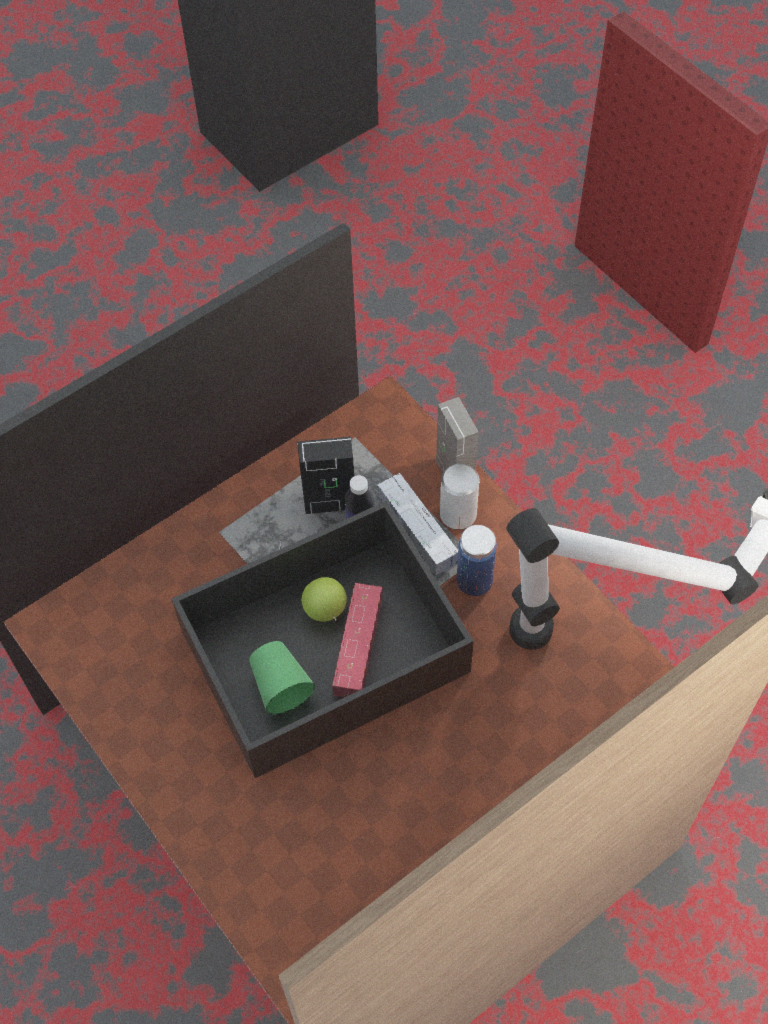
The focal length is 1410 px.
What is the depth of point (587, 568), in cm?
318.1
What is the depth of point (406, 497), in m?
2.496
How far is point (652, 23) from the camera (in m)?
4.112
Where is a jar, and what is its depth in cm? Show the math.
Position in the image: (476, 560)
Edge pixels: (458, 558), (494, 562)
Size in the image = √((494 − 458)² + (562 − 558)²) = 36 px
Actual size ≈ 6.0 cm
Depth = focal length × actual size / size in the image = 1410 × 6.0 / 36 = 235.0 cm
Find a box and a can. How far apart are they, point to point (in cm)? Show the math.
Box: pixel (455, 435), depth ≈ 239.4 cm
Can: pixel (459, 496), depth ≈ 240.8 cm
Difference in the image plane ≈ 10.4 cm
Depth difference = 240.8 − 239.4 = 1.4 cm
Total distance = √(difference in the image plane² + depth difference²) = √(10.4² + 1.4²) = 10.5 cm
